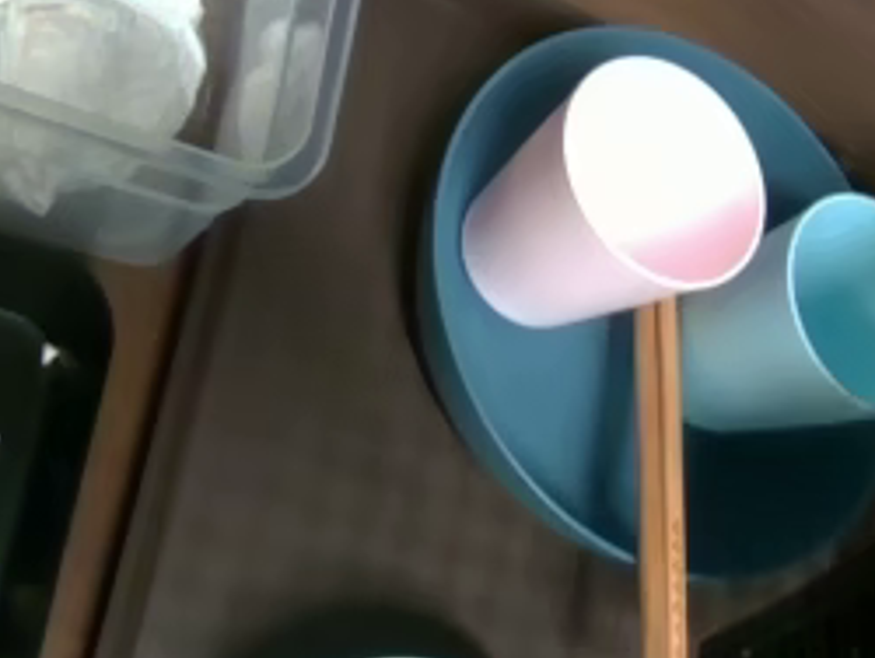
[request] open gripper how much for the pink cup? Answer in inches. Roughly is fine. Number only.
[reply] 3
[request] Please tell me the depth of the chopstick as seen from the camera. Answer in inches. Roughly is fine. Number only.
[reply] 14
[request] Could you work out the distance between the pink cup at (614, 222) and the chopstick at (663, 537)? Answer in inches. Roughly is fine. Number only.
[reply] 4
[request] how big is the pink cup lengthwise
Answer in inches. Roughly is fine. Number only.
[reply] 4
